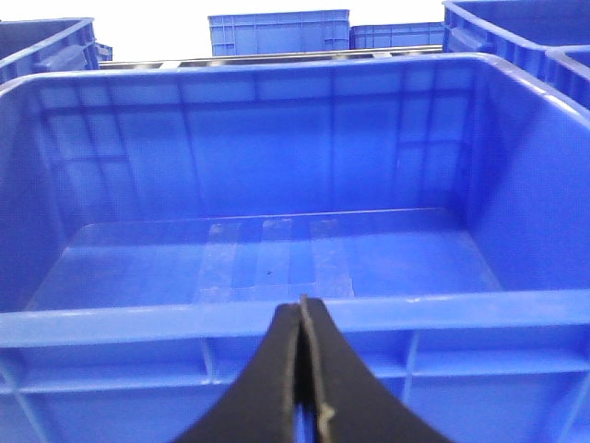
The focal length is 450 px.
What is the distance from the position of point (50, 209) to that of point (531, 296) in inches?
16.11

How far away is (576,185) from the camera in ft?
0.89

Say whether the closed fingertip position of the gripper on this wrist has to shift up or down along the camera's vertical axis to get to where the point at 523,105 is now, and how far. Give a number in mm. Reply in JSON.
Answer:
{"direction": "up", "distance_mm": 108}

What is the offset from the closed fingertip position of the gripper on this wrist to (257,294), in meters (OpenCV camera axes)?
(-0.035, 0.037, 0.258)

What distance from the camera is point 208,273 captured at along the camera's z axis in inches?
15.78

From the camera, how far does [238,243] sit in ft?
1.43

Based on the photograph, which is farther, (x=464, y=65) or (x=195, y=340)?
(x=464, y=65)

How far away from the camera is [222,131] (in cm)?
42.0

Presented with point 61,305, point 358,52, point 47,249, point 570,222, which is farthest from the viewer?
point 358,52

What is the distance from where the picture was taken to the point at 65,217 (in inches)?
17.41

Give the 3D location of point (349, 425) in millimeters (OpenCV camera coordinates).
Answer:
(7, 30, 65)

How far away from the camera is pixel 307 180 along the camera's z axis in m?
0.45

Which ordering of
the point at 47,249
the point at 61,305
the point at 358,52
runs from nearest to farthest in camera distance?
the point at 61,305 < the point at 47,249 < the point at 358,52

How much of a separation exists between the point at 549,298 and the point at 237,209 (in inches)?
13.91

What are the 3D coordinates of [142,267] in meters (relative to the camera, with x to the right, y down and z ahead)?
(-0.143, 0.050, 0.413)

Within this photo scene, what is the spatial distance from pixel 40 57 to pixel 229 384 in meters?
0.50

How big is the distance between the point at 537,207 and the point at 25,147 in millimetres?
405

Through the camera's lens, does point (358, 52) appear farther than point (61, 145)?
Yes

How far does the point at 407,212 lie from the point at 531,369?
1.042 feet

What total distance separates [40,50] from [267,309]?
19.77 inches

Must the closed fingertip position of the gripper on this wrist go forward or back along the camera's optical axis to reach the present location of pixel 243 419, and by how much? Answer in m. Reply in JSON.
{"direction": "back", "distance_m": 0.050}

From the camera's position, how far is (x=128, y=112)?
1.349 ft

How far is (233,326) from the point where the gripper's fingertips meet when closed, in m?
0.03

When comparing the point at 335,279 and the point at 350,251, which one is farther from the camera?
the point at 350,251

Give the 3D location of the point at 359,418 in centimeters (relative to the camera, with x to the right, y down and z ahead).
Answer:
(0.9, 3.0, 6.7)

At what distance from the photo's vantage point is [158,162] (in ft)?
1.43

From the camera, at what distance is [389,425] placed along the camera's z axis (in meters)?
0.07
